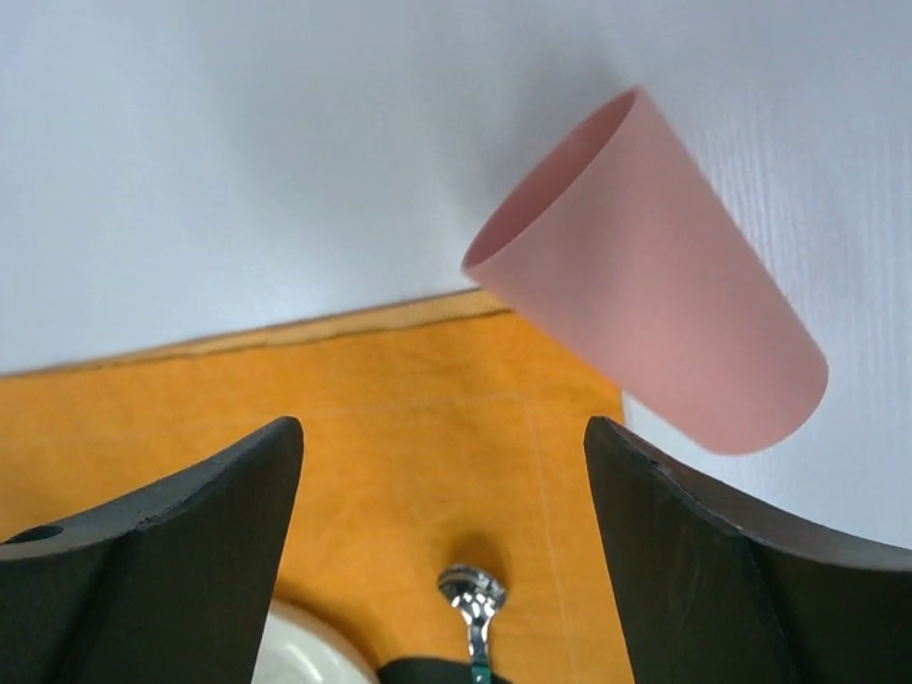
* **distance camera to the pink cup:** 16.7 cm.
* **the pink cup lateral position vs fingertips:** Right by 5.1 cm.
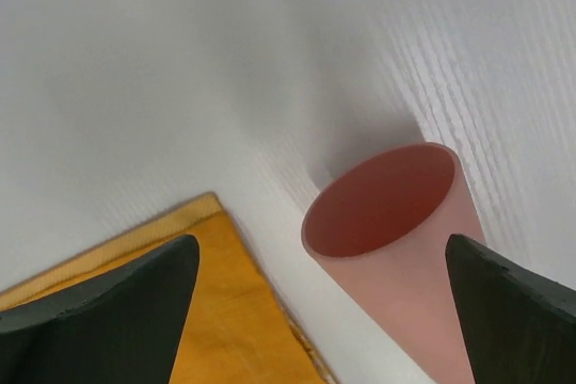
* **distance camera to the pink cup:** 23.3 cm.
* **the cloth located at (250, 377) lateral position vs fingertips:** Left by 5.6 cm.
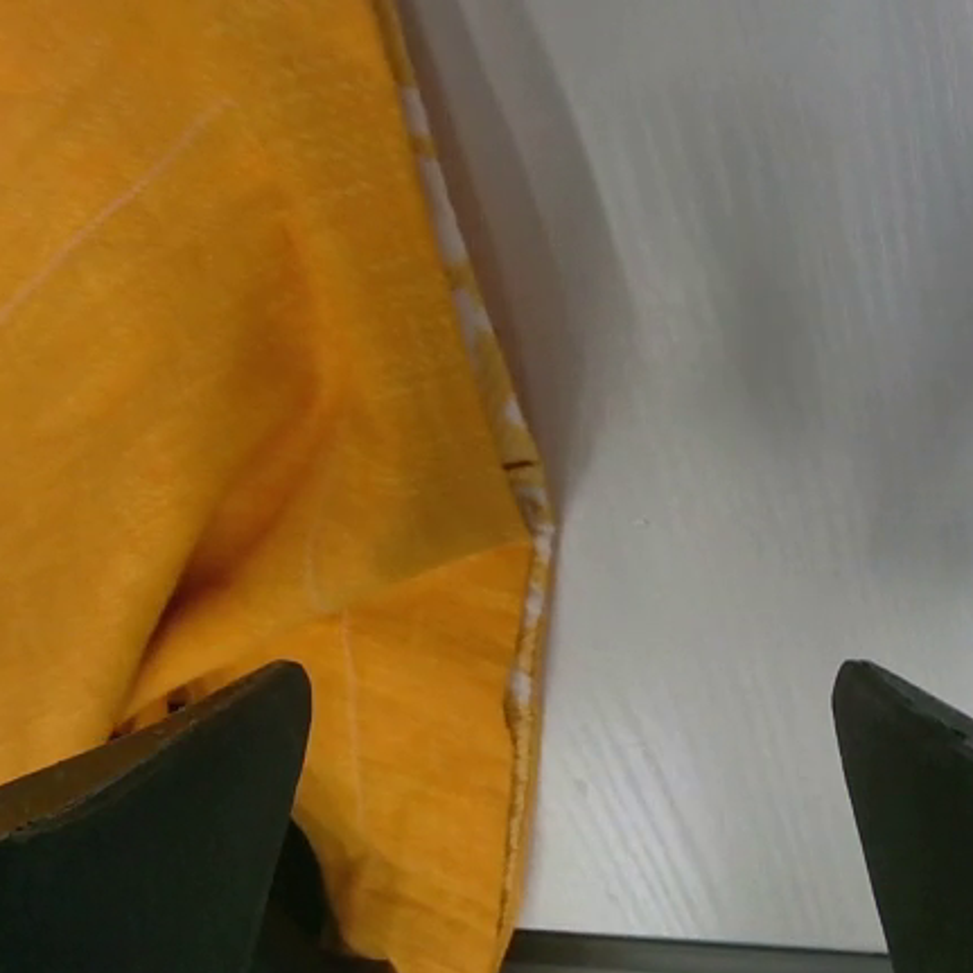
* **distance camera to the cloth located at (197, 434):** 18.4 cm.
* **the cloth lateral position vs fingertips:** Left by 7.9 cm.
